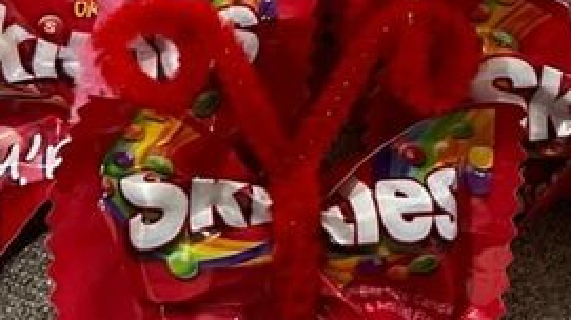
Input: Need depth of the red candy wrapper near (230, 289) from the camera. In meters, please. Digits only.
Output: 0.383
